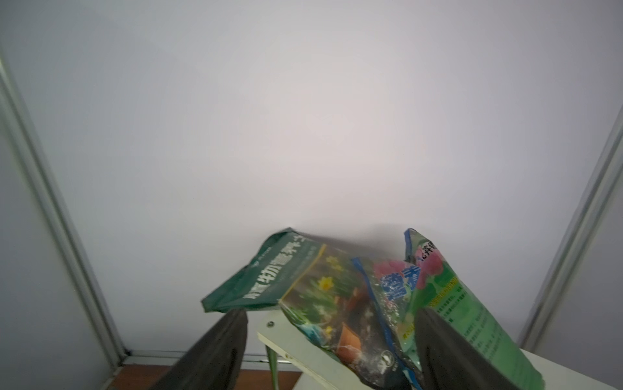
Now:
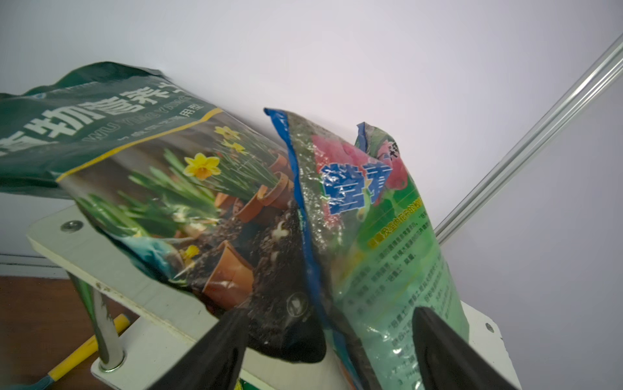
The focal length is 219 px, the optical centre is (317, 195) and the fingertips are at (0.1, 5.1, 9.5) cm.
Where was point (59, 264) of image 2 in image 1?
[268, 345]
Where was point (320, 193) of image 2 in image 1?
[381, 291]
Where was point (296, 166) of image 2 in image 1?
[368, 280]
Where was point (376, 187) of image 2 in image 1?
[412, 281]
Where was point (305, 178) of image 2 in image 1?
[373, 285]
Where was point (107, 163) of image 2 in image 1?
[289, 291]
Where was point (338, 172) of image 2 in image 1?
[388, 278]
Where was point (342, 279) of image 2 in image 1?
[405, 337]
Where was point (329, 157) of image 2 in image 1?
[382, 272]
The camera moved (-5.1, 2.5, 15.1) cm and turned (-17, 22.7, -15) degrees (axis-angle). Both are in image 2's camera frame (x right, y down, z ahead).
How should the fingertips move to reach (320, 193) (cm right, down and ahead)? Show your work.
Same point in image 1: (381, 291)
Lens distortion: small, but non-square pixels can throw off triangulation
Depth by eye ≈ 12.1 cm
Right of the camera = (x - centre x) × depth / focal length = (320 - 317) × 12.1 / 219 = 0.2 cm
Down from the camera = (y - centre y) × depth / focal length = (193 - 195) × 12.1 / 219 = -0.1 cm
Offset = (right, down, depth) - fingertips = (0.2, -0.1, 12.1) - (0.1, 5.1, 9.5) = (0.1, -5.2, 2.6) cm
Would closing now pinch that exact spot? no
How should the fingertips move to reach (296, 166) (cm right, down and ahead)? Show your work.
Same point in image 1: (368, 280)
Lens distortion: small, but non-square pixels can throw off triangulation
Depth by eye ≈ 11.6 cm
Right of the camera = (x - centre x) × depth / focal length = (296 - 317) × 11.6 / 219 = -1.1 cm
Down from the camera = (y - centre y) × depth / focal length = (166 - 195) × 11.6 / 219 = -1.5 cm
Offset = (right, down, depth) - fingertips = (-1.1, -1.5, 11.6) - (0.1, 5.1, 9.5) = (-1.2, -6.6, 2.1) cm
Would closing now pinch that exact spot? no
